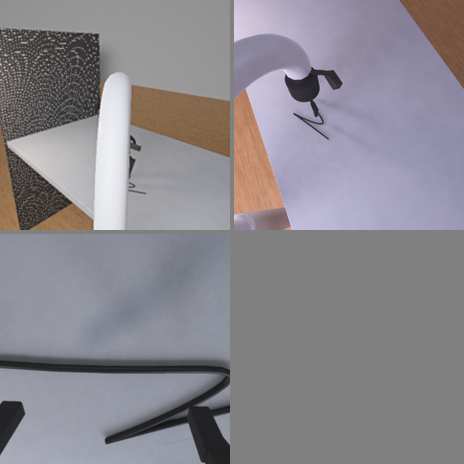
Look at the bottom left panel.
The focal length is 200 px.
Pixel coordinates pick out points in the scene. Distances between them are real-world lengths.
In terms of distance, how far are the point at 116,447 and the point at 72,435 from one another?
0.038 metres

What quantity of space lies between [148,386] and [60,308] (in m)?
0.072

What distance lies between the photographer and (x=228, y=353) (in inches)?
4.51

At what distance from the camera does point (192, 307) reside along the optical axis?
10.3cm

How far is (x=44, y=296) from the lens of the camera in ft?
0.348

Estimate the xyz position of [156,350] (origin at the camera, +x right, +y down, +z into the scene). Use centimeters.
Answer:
(2.5, 0.1, 11.7)

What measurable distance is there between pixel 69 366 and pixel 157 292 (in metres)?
0.067

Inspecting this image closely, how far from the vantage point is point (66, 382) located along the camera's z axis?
0.134m

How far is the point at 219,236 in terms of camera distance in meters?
0.086

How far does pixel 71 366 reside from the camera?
0.123 metres

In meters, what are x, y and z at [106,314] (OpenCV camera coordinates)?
(-0.004, -0.019, 0.108)

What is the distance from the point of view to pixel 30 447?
0.172m

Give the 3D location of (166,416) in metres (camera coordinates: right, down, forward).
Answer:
(0.036, 0.048, 0.139)

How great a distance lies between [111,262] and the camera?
9.5cm

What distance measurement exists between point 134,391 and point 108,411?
27mm

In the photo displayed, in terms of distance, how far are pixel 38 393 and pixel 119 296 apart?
88mm

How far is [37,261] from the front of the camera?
9.8 cm
